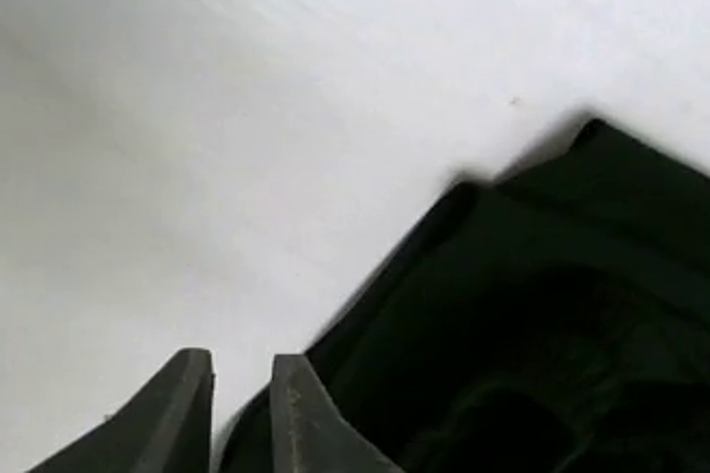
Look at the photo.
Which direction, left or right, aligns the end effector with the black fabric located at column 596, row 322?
right
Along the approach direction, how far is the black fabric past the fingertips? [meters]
0.079
